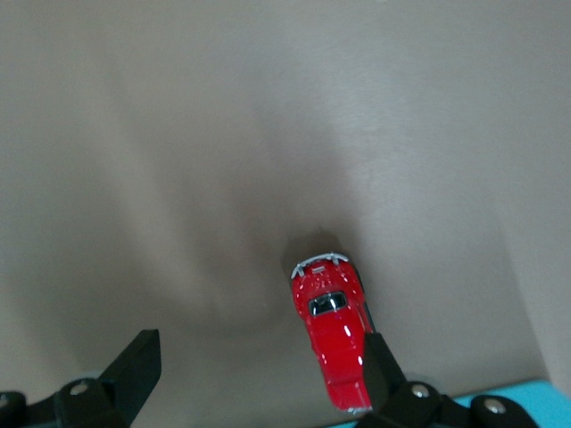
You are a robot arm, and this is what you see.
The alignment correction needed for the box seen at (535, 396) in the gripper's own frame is 17 cm right and 6 cm down.
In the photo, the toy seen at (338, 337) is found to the right of the gripper.
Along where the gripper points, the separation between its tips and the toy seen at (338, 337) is 4 cm.
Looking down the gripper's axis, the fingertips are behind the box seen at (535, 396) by 5 cm.
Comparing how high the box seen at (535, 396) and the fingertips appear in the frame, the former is lower.
